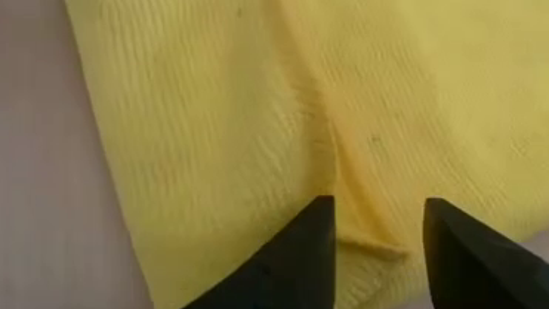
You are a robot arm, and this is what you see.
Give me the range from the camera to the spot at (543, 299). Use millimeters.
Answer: Roughly 57 millimetres.
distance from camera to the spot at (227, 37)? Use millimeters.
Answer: Roughly 138 millimetres.
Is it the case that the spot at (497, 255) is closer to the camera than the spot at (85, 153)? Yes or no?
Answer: Yes.
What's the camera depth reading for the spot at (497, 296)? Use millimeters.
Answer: Roughly 62 millimetres.
